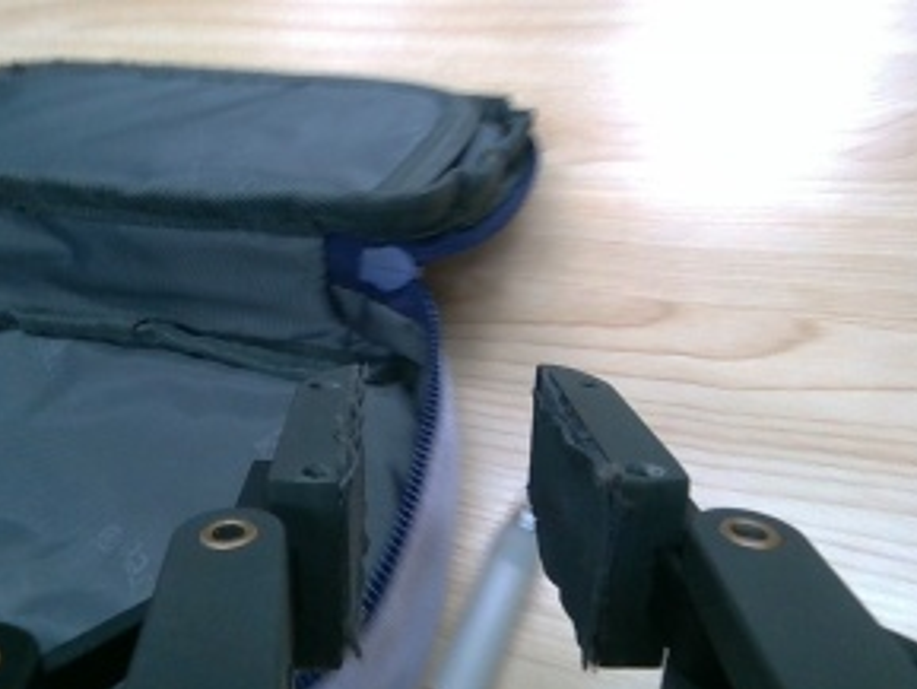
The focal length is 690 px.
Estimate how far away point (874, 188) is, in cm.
18.6
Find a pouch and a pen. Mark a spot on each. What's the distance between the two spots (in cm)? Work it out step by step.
Pouch: pixel (20, 347), depth ≈ 20.3 cm
Pen: pixel (471, 671), depth ≈ 14.8 cm
Difference in the image plane ≈ 14.6 cm
Depth difference = 20.3 - 14.8 = 5.5 cm
Straight-line distance = √(difference in the image plane² + depth difference²) = √(14.6² + 5.5²) = 15.6 cm
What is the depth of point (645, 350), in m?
0.176
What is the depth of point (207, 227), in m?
0.164
